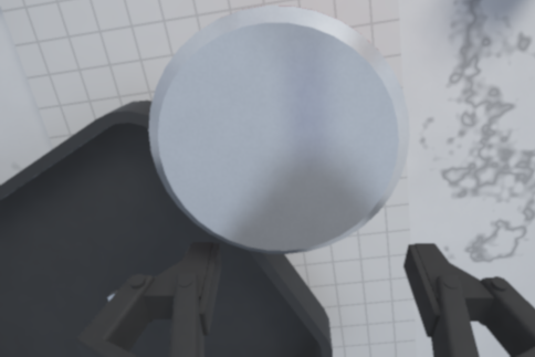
the tray located at (121, 235) approach depth from the fingertips - 7.8 cm
up-down alignment to the can located at (279, 129), tool frame - Up by 5.6 cm
end effector line-up move for point (440, 52) - Right by 7.3 cm, then up by 4.5 cm
fingertips to point (108, 165) - 14.7 cm
the can located at (279, 129) left/right of gripper - Left
